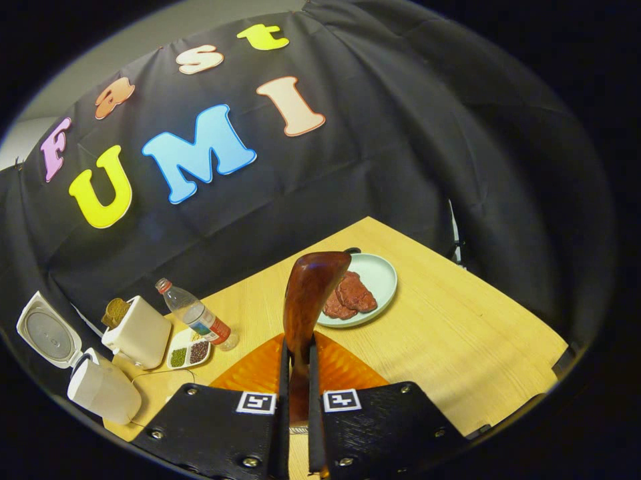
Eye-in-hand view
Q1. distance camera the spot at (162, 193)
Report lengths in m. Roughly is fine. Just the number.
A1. 0.63

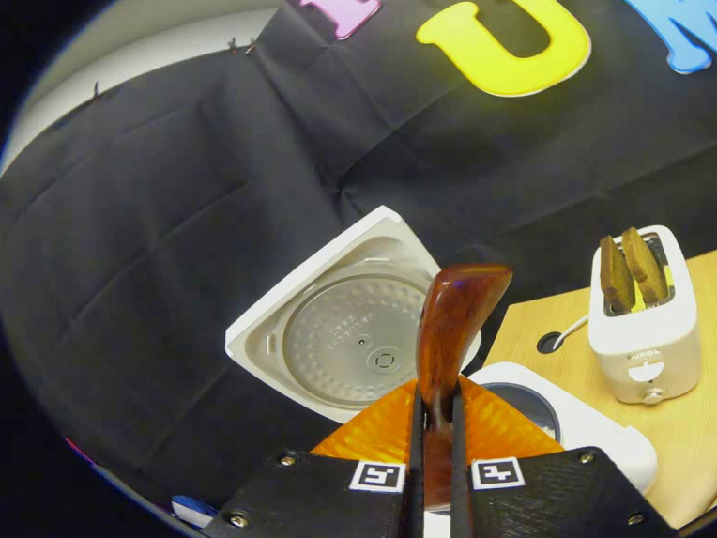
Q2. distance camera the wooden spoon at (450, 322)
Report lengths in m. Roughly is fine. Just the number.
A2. 0.10

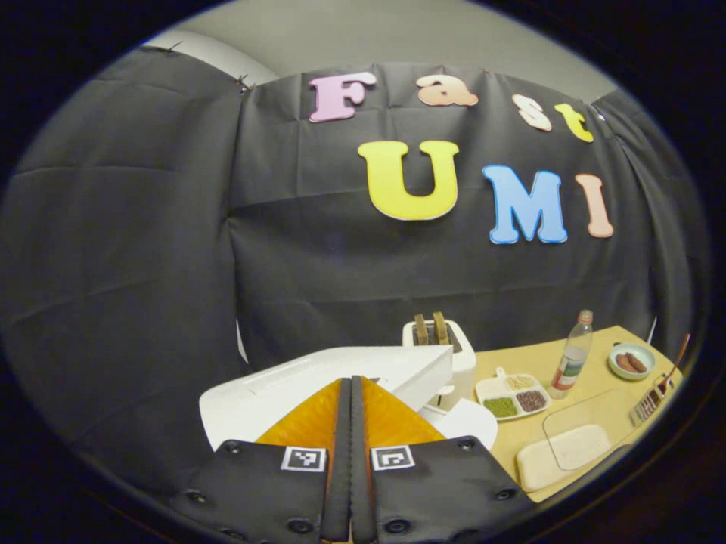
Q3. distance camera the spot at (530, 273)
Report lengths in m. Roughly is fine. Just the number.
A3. 0.73

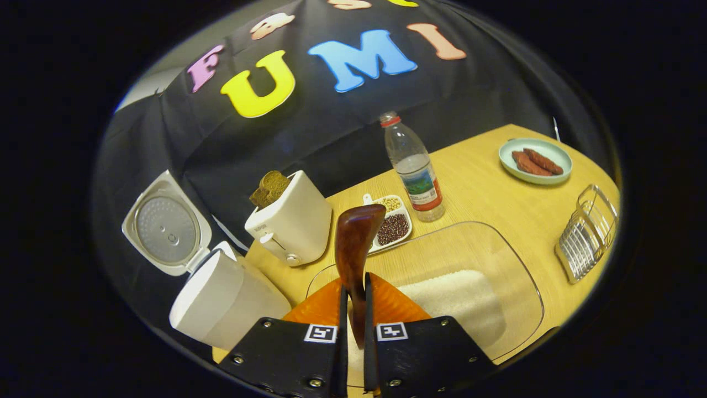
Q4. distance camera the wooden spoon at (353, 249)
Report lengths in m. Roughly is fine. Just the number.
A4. 0.10

